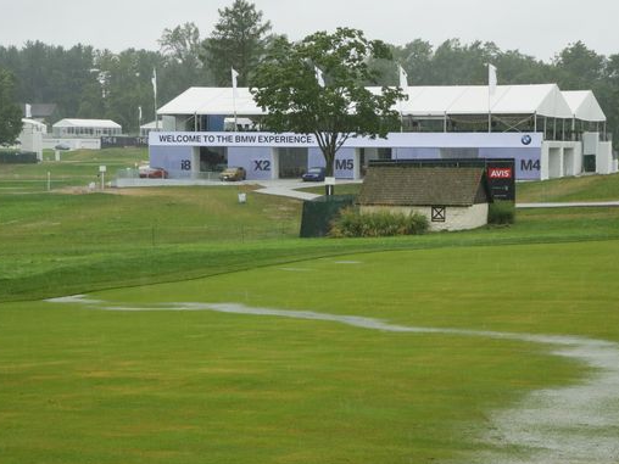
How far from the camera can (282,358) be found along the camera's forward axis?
1924cm

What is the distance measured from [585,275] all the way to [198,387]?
18.1m

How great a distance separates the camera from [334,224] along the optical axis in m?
56.5

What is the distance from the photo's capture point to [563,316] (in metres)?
24.3

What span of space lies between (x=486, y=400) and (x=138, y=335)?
964 cm

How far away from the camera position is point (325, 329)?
23403 mm

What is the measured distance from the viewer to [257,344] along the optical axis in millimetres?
21254

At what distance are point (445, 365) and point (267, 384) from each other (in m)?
3.20

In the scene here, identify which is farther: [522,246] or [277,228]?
[277,228]

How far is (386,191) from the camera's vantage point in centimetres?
5969

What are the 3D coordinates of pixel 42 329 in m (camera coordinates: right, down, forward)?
(-5.72, 2.09, 24.67)

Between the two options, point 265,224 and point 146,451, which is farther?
point 265,224

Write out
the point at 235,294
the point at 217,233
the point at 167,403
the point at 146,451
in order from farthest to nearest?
the point at 217,233 → the point at 235,294 → the point at 167,403 → the point at 146,451

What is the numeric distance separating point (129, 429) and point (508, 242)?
112 ft

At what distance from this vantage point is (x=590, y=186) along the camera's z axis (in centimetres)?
7482

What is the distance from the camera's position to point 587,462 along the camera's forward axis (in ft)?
38.9

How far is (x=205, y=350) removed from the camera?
67.1 ft

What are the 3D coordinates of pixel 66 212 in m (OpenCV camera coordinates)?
(-14.64, -1.18, 69.38)

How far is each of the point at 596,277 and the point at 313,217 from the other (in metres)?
26.6

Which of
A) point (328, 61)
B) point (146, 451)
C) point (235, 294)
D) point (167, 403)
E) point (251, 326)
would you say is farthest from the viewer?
point (328, 61)

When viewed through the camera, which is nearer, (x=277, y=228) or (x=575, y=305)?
(x=575, y=305)

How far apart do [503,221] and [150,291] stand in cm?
3019

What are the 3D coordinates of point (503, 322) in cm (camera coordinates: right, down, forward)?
(402, 186, 2379)
